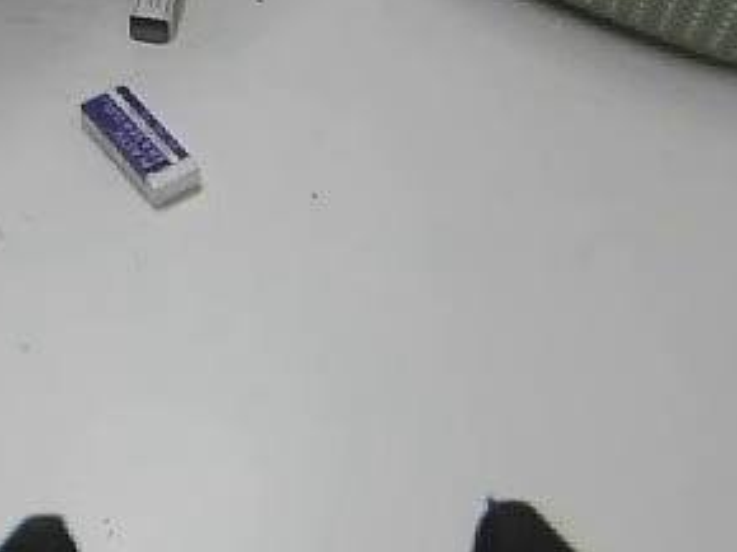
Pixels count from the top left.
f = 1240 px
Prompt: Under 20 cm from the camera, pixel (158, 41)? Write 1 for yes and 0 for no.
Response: 0

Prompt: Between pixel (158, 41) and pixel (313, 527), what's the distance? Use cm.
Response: about 21.0 cm

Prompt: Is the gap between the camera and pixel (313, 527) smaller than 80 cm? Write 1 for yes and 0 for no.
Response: 1

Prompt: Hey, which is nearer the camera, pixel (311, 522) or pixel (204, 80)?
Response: pixel (311, 522)

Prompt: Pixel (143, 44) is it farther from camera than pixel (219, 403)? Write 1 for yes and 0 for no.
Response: 1

